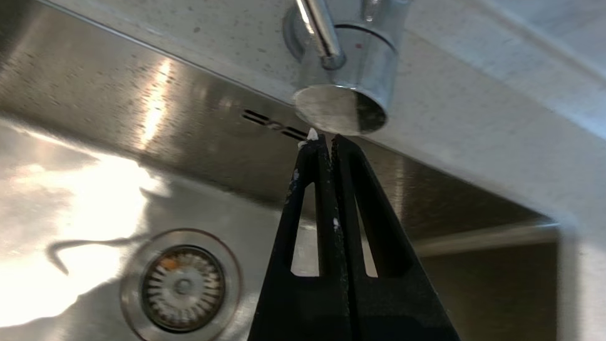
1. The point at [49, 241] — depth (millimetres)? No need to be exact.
365 mm
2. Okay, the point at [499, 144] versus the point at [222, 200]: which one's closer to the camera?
the point at [499, 144]
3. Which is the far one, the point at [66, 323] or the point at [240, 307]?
the point at [240, 307]
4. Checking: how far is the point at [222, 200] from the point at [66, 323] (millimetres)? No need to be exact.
177 mm
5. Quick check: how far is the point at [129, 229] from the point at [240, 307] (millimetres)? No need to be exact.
132 mm
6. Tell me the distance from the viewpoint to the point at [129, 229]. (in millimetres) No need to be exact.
392 mm
